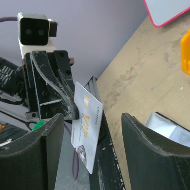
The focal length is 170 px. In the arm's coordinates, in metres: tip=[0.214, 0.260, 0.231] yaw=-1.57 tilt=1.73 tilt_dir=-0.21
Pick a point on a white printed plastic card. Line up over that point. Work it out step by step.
White printed plastic card: at (86, 135)
Where the gripper would land: (95, 116)
Offset right in the image ≈ -0.030 m
Offset up in the image ≈ 0.006 m (as if seen from straight overhead; perspective puts the point's pixel below the landing spot)
Image right, in the arm's axes = (cos(yaw), sin(yaw)) = (cos(-1.57), sin(-1.57)) = (0.001, -1.000)
Image up, in the arm's axes = (-sin(yaw), cos(yaw)) = (1.000, 0.001)
Move = offset right × image right + offset up × image up = -0.030 × (0.001, -1.000) + 0.006 × (1.000, 0.001) = (0.006, 0.030) m
New position = tip + move = (0.214, 0.260) + (0.006, 0.030) = (0.220, 0.290) m
Length of the move = √(0.006² + 0.030²) = 0.031 m
Lined up to begin with (within 0.02 m)? 0.031 ≥ 0.02, so no
